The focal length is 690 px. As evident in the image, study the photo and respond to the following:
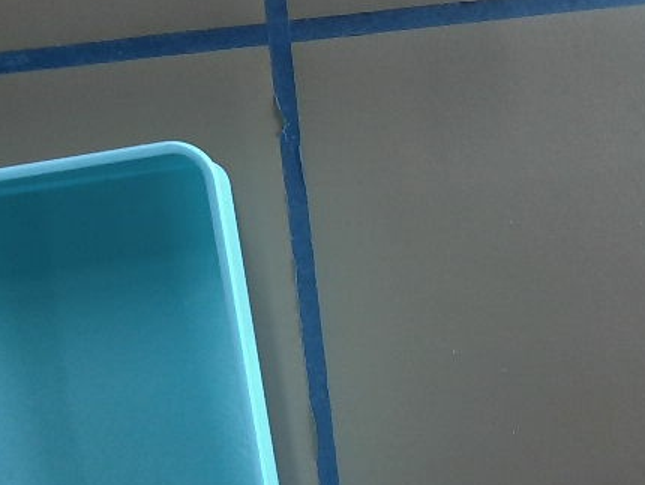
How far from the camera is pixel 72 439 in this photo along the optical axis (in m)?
0.344

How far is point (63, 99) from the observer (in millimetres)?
324

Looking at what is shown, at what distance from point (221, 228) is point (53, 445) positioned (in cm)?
13.4

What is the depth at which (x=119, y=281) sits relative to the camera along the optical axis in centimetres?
33.4

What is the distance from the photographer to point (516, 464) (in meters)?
0.356

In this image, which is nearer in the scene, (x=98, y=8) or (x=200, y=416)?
(x=98, y=8)

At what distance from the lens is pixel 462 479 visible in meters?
0.356

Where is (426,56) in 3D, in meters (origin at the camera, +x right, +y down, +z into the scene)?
(0.049, -0.088, 0.324)

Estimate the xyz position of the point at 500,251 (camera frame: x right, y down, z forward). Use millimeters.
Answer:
(87, 4, 339)

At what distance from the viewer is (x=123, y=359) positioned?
339 millimetres

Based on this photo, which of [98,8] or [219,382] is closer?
[98,8]

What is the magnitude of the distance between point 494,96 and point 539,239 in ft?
0.239

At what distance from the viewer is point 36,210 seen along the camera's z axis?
32.8 cm

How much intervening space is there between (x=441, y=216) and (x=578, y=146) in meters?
0.074

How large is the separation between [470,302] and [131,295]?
0.164m

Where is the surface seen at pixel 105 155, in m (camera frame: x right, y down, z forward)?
(-0.101, -0.041, 0.324)

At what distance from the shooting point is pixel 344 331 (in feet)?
1.127

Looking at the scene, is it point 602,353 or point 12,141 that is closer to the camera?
point 12,141

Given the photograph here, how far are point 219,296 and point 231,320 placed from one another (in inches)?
0.51

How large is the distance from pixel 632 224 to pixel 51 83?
286 millimetres

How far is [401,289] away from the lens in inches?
13.42
